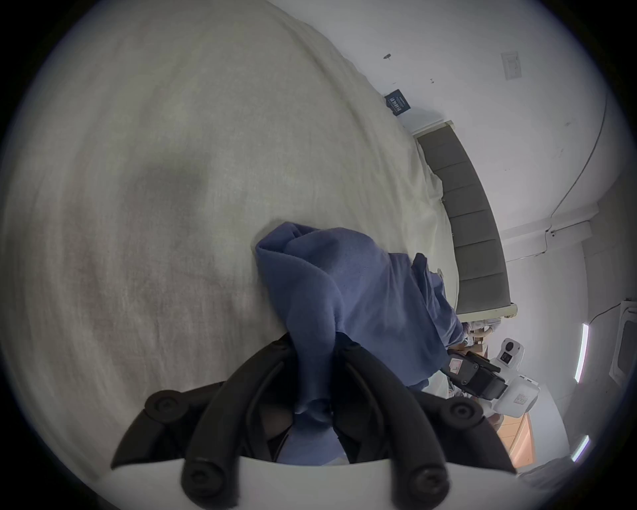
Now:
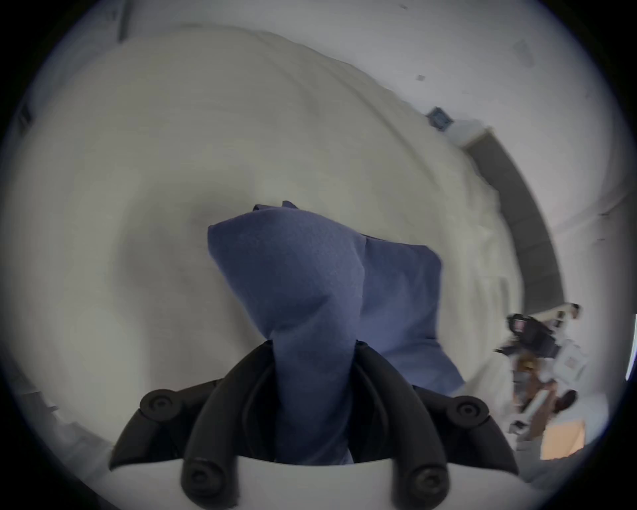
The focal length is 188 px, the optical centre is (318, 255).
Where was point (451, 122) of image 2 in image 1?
[407, 107]
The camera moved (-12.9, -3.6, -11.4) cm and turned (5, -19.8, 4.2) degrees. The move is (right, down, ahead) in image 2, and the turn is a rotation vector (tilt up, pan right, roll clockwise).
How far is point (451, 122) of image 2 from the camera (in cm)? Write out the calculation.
In image 1: (407, 107)
Lens distortion: too large to triangulate
Depth by eye ≈ 82.0 cm
